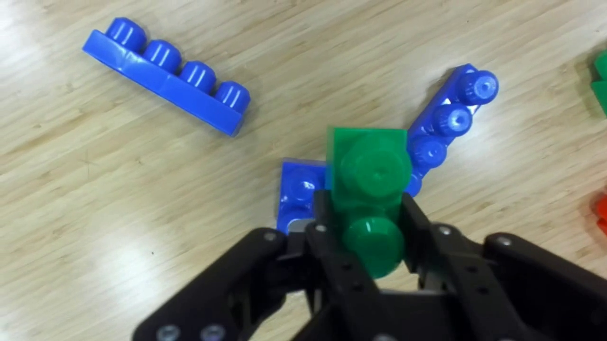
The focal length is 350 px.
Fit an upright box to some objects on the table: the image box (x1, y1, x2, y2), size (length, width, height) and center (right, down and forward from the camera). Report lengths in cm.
- blue toy block: [83, 18, 250, 137], [12.7, 3.9, 3.2], [-10.1, -7.6, 27.9] cm

